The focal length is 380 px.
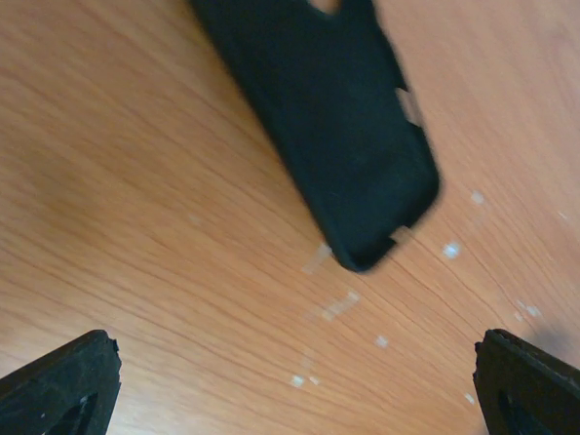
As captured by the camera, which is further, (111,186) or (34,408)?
(111,186)

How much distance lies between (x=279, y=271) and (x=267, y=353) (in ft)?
0.12

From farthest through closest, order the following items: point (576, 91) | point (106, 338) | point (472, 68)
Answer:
1. point (576, 91)
2. point (472, 68)
3. point (106, 338)

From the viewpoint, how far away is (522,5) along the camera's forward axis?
0.24m

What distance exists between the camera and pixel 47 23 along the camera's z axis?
11.6cm

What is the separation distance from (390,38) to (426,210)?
3.54 inches

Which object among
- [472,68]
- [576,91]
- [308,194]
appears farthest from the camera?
[576,91]

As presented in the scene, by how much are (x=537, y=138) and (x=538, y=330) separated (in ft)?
0.49

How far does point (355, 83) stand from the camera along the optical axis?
17.3 centimetres

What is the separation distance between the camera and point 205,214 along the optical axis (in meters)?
0.15

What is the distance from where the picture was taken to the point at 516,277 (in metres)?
0.27

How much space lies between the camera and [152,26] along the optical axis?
0.431ft

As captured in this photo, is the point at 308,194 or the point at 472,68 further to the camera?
the point at 472,68

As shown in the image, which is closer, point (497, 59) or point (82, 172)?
point (82, 172)

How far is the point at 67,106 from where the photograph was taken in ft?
0.40

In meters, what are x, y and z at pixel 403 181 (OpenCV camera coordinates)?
(0.058, -0.018, 0.193)

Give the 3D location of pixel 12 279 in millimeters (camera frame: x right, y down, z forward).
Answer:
(-87, 19, 119)

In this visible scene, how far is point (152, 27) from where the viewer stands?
13.1cm

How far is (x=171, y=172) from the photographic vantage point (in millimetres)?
140

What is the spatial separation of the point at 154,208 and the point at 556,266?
1.022 feet

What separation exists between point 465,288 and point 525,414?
0.573 ft

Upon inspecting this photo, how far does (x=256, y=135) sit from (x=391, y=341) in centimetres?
13.6

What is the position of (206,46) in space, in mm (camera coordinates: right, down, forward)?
(-31, -64, 142)
